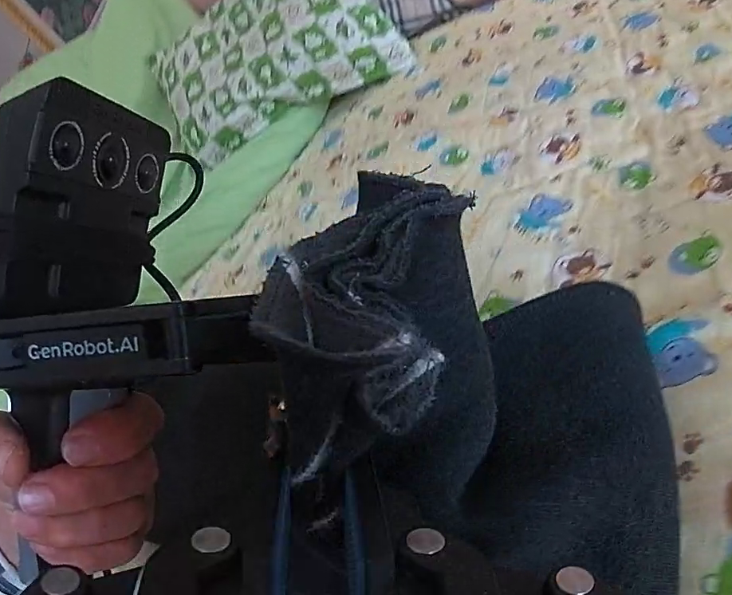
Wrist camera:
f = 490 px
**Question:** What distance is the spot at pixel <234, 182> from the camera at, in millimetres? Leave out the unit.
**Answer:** 590

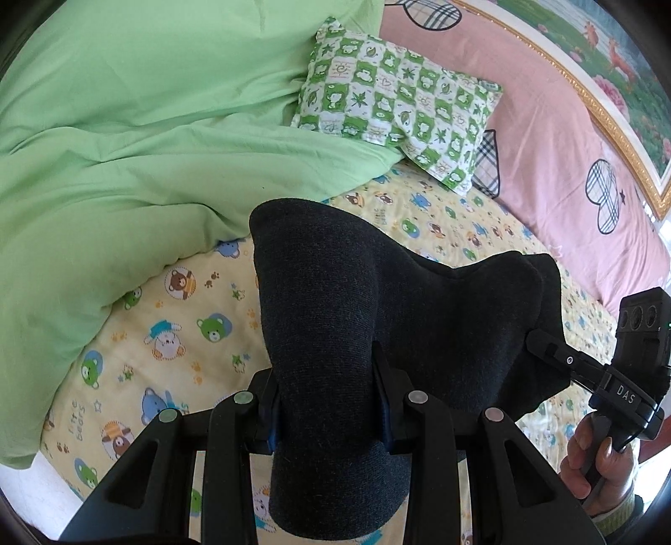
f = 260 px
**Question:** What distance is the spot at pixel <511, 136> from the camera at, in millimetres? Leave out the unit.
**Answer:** 362

